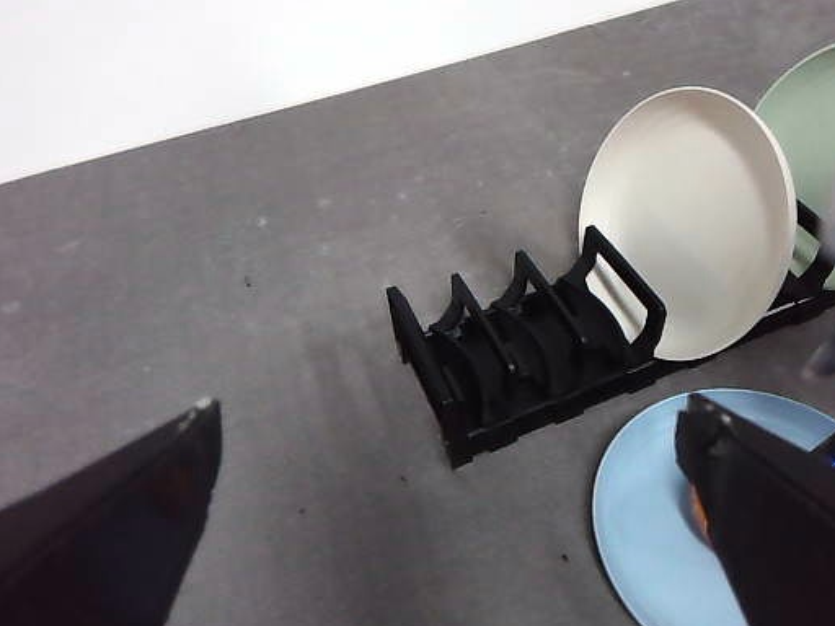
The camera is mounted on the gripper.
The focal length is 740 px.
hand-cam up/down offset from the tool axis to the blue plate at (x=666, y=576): 268 millimeters down
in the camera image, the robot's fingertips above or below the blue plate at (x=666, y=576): above
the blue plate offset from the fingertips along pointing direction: 253 millimeters
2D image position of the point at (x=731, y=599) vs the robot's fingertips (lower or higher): lower
